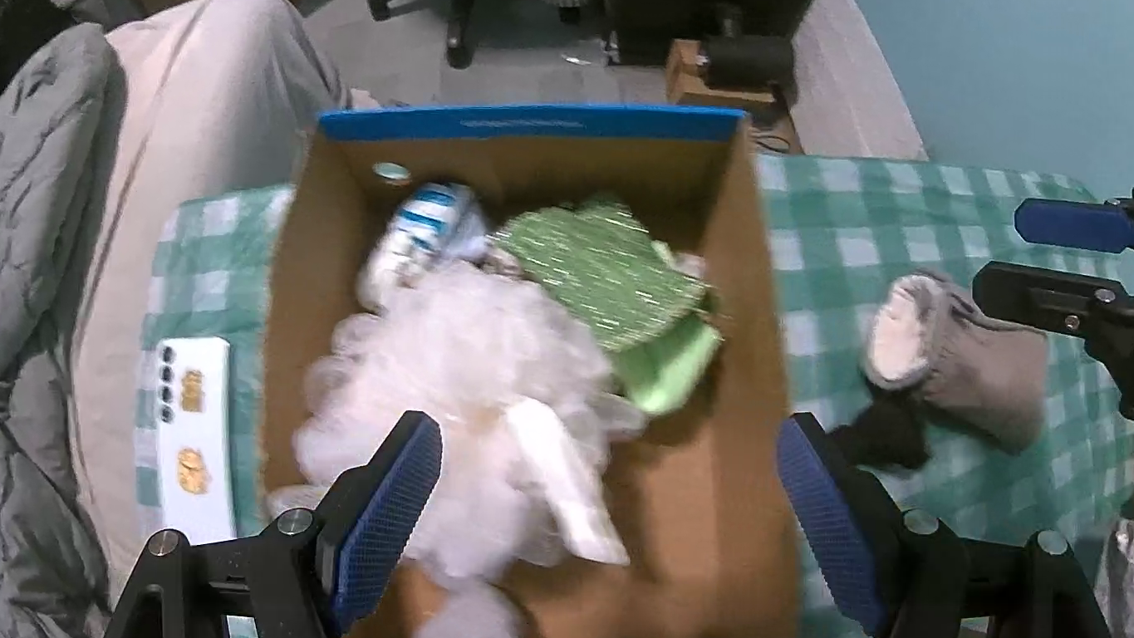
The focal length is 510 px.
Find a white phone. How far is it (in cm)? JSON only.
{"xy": [193, 434], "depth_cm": 25.7}
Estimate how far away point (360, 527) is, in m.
0.071
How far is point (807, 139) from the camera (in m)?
1.150
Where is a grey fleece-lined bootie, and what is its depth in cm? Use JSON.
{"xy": [957, 350], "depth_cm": 27.8}
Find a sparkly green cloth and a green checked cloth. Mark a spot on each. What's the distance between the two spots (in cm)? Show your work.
Sparkly green cloth: at (609, 267), depth ~ 24.9 cm
Green checked cloth: at (874, 218), depth ~ 36.0 cm
Offset in the image plane ~ 21.3 cm
Depth offset = 36.0 - 24.9 = 11.1 cm
Distance = sqrt(offset in the image plane**2 + depth offset**2) = sqrt(21.3**2 + 11.1**2) = 24.0 cm
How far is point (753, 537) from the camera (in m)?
0.228
